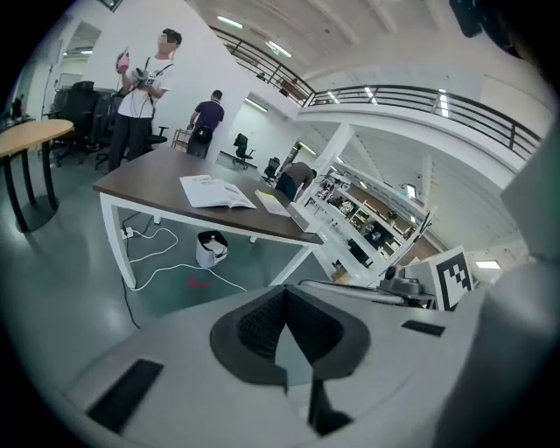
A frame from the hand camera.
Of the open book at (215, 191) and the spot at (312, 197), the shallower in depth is the open book at (215, 191).
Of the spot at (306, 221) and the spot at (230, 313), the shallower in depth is the spot at (230, 313).
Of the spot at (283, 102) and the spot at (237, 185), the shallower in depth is the spot at (237, 185).
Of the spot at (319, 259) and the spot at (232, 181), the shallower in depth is the spot at (232, 181).
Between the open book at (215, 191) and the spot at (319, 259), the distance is 2245 millimetres.
